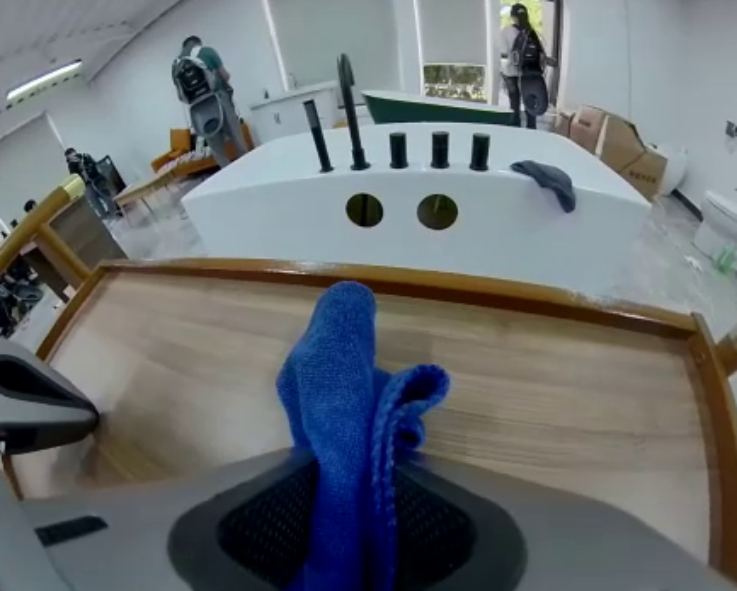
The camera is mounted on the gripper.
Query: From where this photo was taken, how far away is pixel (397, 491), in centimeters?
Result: 7.3 centimeters
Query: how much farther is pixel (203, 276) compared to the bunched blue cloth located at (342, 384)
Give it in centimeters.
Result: 11.1 centimeters
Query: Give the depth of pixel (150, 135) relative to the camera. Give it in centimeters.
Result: 318.3 centimeters
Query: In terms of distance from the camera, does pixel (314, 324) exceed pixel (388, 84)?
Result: No
